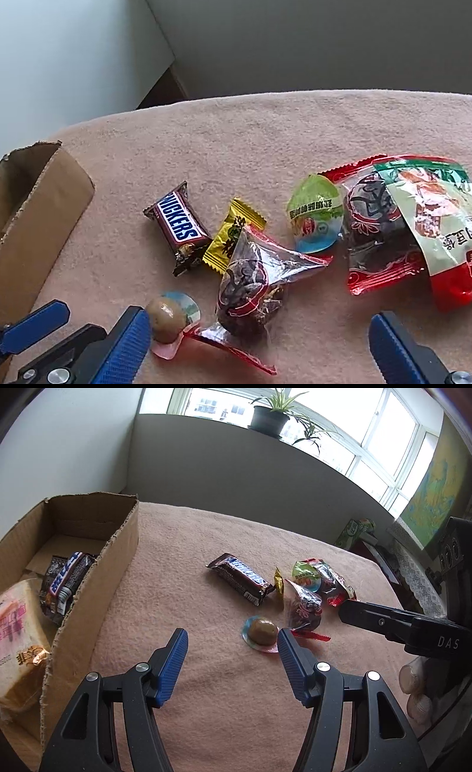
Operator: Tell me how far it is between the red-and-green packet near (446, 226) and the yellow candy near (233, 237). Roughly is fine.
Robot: 5 inches.
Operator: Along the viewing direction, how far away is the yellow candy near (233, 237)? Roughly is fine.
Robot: 7 inches.
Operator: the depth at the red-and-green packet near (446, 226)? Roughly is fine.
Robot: 5 inches.
